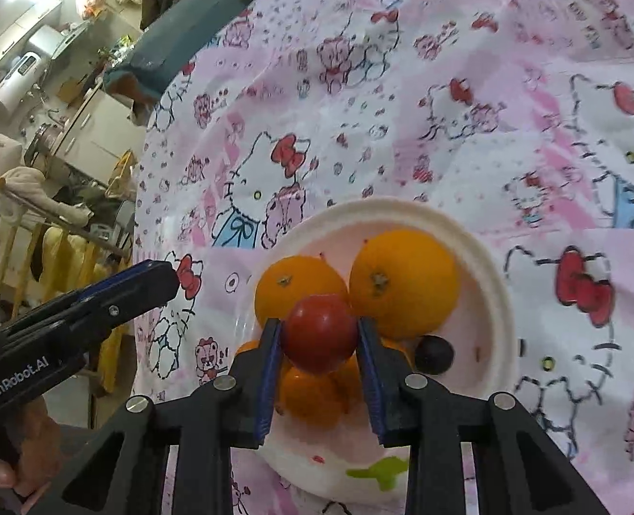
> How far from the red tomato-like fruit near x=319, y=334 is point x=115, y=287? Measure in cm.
9.6
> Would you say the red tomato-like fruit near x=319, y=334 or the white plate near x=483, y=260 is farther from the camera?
white plate
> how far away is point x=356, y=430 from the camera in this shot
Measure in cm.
16.9
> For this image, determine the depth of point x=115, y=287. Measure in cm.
11.5
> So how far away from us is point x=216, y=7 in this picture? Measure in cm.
41.7
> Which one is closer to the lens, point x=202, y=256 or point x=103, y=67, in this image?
point x=202, y=256
